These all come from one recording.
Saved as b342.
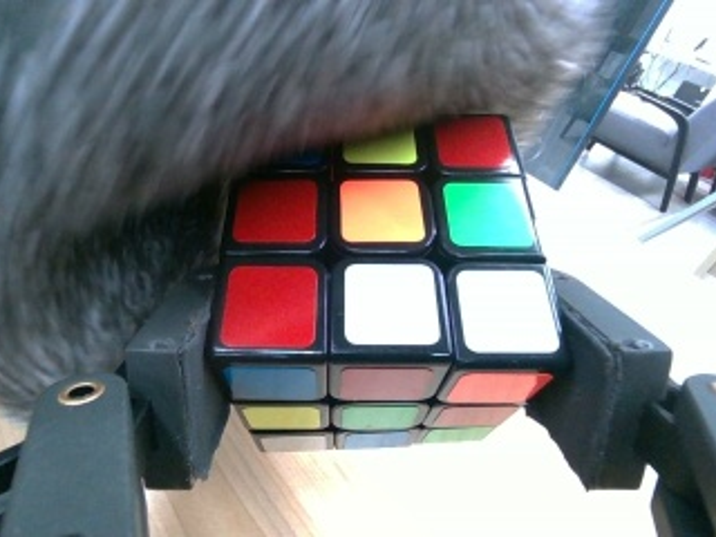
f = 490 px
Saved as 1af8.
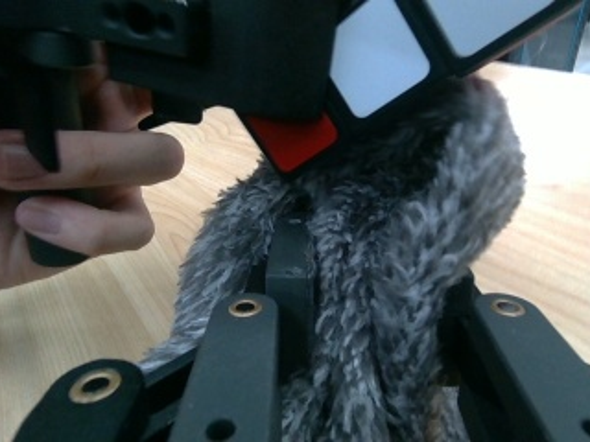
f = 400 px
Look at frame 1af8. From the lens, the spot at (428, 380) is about 7.4 cm away.
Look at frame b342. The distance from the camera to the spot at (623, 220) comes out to 251.4 cm.
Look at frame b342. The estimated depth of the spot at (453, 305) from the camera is 8.0 cm.
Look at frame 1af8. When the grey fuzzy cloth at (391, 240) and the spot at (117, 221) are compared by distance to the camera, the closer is the grey fuzzy cloth at (391, 240).
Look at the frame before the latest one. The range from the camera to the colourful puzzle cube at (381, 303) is 7.9 cm.
